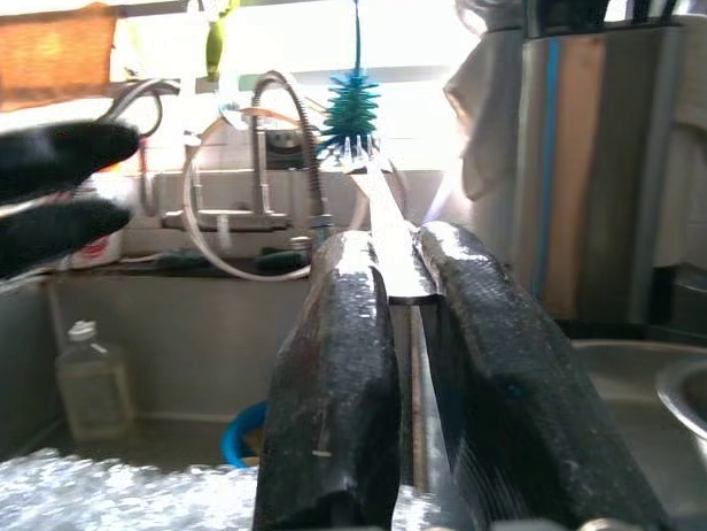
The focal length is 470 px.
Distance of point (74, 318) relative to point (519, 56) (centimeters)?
~66.6 centimeters.
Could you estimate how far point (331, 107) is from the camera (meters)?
~0.439 meters.
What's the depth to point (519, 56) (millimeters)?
~417 millimeters.
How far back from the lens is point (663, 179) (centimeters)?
~33.8 centimeters.
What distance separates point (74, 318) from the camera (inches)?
~25.6 inches.
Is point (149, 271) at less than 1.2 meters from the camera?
Yep.
